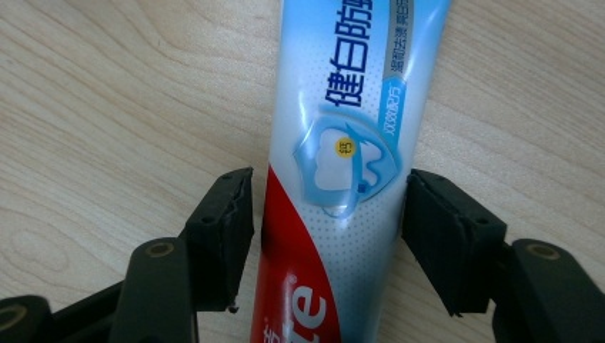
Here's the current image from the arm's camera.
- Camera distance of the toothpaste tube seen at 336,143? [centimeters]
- ~8.7 cm
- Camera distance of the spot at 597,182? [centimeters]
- ~10.7 cm
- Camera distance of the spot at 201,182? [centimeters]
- ~11.5 cm
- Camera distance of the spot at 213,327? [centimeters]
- ~11.8 cm
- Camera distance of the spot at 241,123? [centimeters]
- ~11.3 cm
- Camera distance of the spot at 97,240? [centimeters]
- ~11.9 cm
